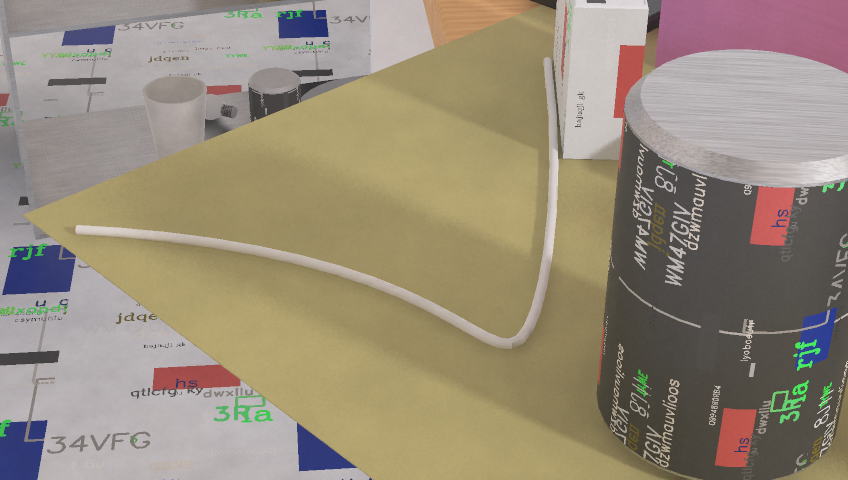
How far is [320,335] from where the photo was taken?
49.3 centimetres

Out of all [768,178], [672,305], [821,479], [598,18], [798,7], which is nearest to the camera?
[768,178]

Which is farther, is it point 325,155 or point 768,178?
point 325,155

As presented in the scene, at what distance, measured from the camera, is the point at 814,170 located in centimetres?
37.4

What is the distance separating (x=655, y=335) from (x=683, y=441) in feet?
0.114

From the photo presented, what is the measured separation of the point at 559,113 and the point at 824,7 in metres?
0.115

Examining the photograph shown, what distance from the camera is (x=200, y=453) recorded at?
1.458 meters

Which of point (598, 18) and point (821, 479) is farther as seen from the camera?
point (598, 18)

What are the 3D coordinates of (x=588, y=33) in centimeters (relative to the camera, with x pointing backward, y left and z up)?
(-56.3, -6.3, 7.9)

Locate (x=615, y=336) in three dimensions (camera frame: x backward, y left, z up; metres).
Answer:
(-0.431, -0.056, -0.028)

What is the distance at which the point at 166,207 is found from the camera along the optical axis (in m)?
0.560

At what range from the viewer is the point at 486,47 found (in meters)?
0.681

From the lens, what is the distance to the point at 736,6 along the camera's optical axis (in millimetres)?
622

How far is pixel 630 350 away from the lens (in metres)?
0.424

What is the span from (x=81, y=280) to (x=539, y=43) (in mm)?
1126

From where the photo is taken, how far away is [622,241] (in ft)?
1.359

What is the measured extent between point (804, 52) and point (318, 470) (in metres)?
0.923

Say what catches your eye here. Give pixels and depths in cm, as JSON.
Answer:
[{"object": "box", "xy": [596, 72], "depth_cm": 57.2}]
